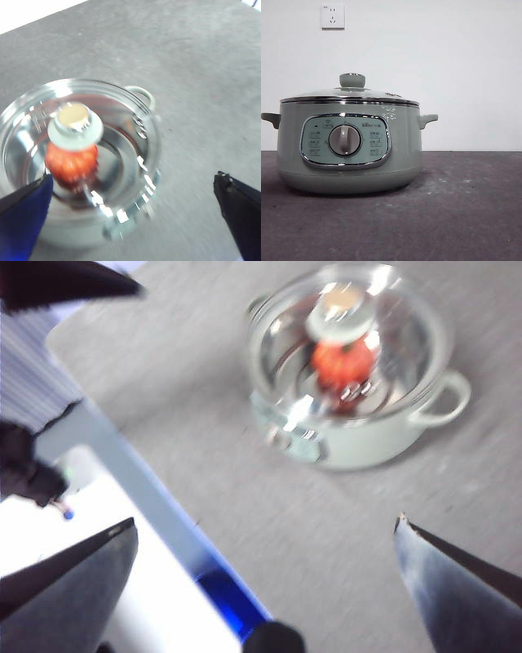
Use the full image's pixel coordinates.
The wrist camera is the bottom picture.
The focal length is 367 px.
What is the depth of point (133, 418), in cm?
62.2
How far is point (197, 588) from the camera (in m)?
0.477
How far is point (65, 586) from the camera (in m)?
0.088
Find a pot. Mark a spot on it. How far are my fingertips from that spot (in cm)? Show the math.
Where the fingertips would meet: at (267, 526), depth ≈ 13.4 cm
Pot: at (367, 445), depth ≈ 42.5 cm
Ahead = object depth - fingertip depth = 42.5 - 13.4 = 29.1 cm
Right of the fingertips ≈ 11.6 cm
Down from the fingertips ≈ -3.8 cm
Total distance = √(ahead² + right² + down²) = √(29.1² + 11.6² + (-3.8)²) = 31.6 cm
